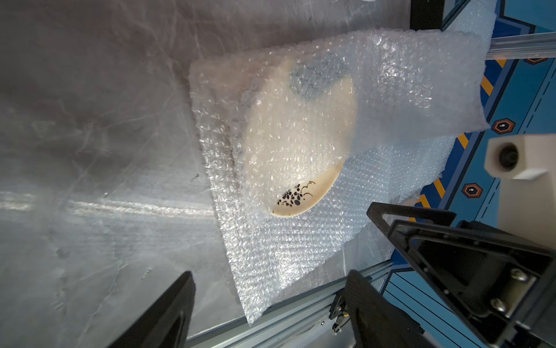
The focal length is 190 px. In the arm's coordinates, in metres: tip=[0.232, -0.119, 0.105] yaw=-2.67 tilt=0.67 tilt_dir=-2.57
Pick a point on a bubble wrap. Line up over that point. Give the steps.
Bubble wrap: pixel (369, 97)
Spot straight below the gripper: (203, 199)
Error right in the image ≈ 0.184 m
Error up in the image ≈ 0.069 m
Image right, in the arm's axes = (cos(yaw), sin(yaw)) = (cos(-2.67), sin(-2.67)) = (-0.891, -0.454)
Image up, in the arm's axes = (-sin(yaw), cos(yaw)) = (0.454, -0.891)
Move = error right · image right + error up · image up = 0.184 · (-0.891, -0.454) + 0.069 · (0.454, -0.891) = (-0.133, -0.145) m
Target = tip + move = (0.232, -0.119) + (-0.133, -0.145) = (0.099, -0.264) m
Distance to move = √((-0.133)² + (-0.145)²) = 0.197 m
Lined up before the move (within 0.02 m)? 0.197 ≥ 0.02, so no
